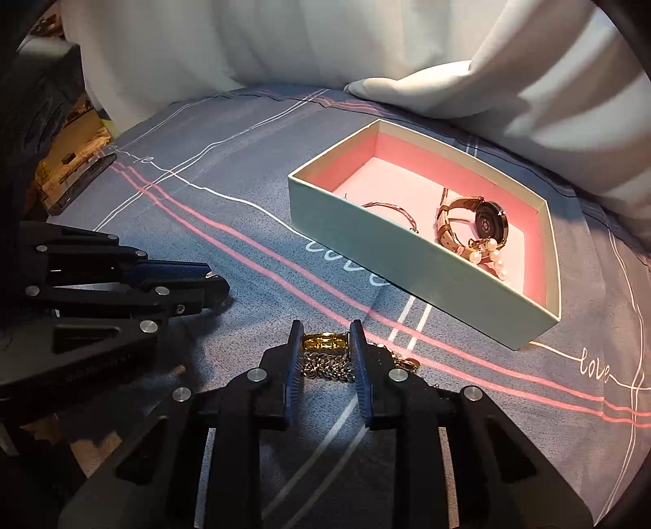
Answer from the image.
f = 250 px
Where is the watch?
The watch is inside the open box with the pink lining.
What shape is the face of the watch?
Round
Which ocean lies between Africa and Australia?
The Indian Ocean lies between Africa and Australia.
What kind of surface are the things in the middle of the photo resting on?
A grey-blue patterned fabric
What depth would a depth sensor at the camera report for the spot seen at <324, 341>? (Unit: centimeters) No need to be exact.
about 13 centimetres
